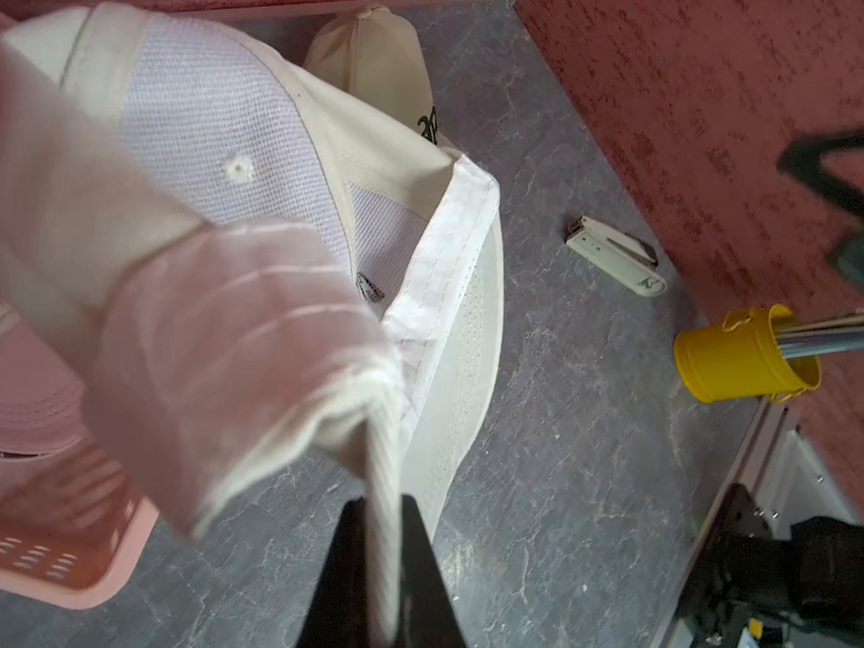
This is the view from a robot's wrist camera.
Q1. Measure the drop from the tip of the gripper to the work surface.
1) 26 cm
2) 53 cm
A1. 1

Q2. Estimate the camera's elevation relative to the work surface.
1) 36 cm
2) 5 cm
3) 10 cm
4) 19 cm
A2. 1

